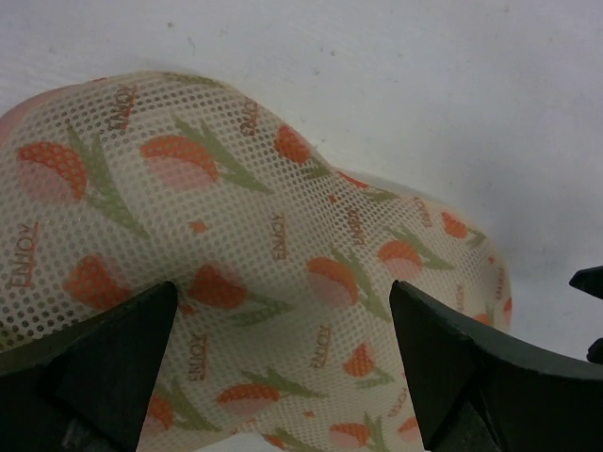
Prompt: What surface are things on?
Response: A plain whitish-grey surface

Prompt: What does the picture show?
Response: A pale, dotted, fabric-like item printed with orange and green tulip-like shapes and the word ENJOY lies on a plain light surface, with dark gripper fingers in front of it.

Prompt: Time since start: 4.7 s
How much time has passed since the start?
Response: 4.7 seconds have passed since the start.

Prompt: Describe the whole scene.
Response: A soft, pale sheet-like item with a mesh-like dotted texture lies on a plain light surface. It is printed with orange and green tulip-like shapes and the word ENJOY. Two dark gripper fingers reach in from the bottom, and part of another dark object shows at the right edge.

Prompt: Tell me how far into the scene point (158, 233) sits, measured from the camera. (Unit: metres)
Response: About 0.136 metres from the camera.

Prompt: how far the point @ (264, 217) from point (161, 89)
(Unit: metres)
Response: Best guess: 0.066 metres.

